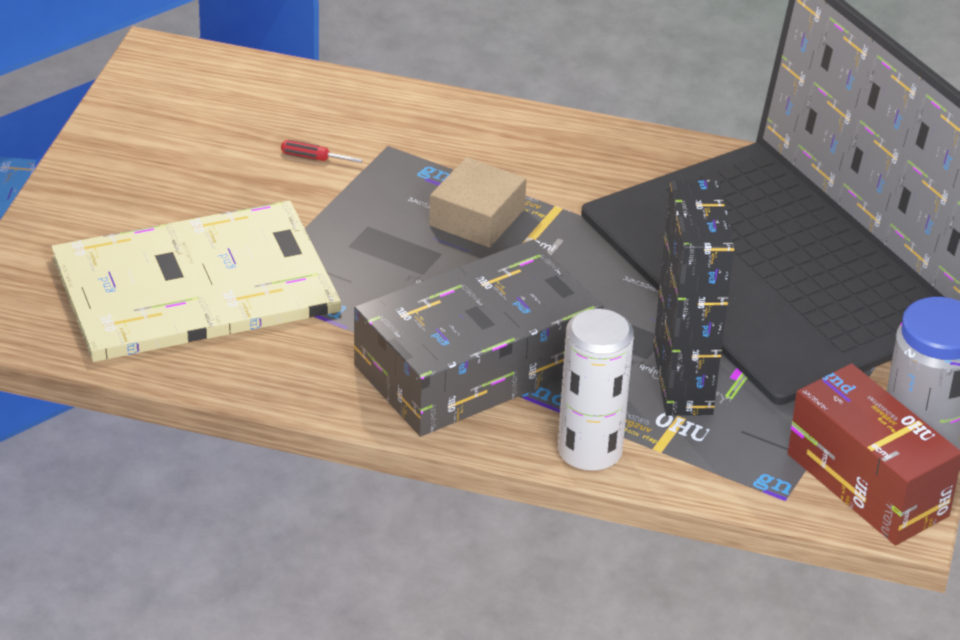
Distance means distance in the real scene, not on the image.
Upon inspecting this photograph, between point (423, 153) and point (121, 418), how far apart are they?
1094 millimetres

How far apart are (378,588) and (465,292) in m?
1.076

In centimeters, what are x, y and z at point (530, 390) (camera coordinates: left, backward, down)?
(-4.2, -220.8, 5.9)

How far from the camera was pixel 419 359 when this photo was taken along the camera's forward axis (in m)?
2.137

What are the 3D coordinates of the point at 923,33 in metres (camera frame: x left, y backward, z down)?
(-0.708, -4.198, -0.457)

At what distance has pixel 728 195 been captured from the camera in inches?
94.87

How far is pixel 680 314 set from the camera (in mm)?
2121

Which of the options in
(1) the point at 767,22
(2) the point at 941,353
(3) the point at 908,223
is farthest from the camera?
(1) the point at 767,22

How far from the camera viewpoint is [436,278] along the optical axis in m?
2.218

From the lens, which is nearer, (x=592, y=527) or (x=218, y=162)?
(x=218, y=162)

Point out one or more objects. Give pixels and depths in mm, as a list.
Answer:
- screwdriver (311,151): 2440 mm
- box (874,454): 2061 mm

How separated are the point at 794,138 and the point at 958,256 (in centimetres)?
22.9

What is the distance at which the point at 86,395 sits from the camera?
2205mm

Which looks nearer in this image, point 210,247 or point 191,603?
point 210,247

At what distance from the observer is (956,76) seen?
410.8 cm

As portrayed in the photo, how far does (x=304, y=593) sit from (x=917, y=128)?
121.0 cm

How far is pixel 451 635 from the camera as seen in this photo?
10.368 ft

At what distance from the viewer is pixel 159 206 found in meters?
2.386
